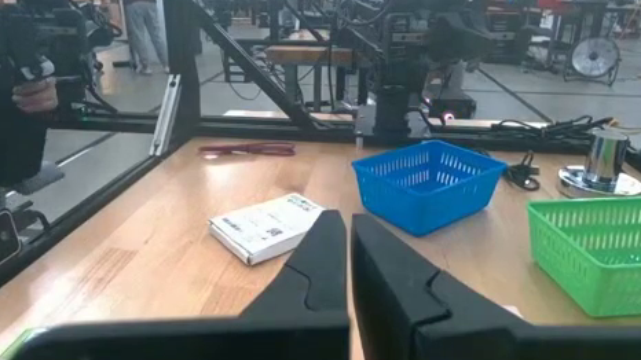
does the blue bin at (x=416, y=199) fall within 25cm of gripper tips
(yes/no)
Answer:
no
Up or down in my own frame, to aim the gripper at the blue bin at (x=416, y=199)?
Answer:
down
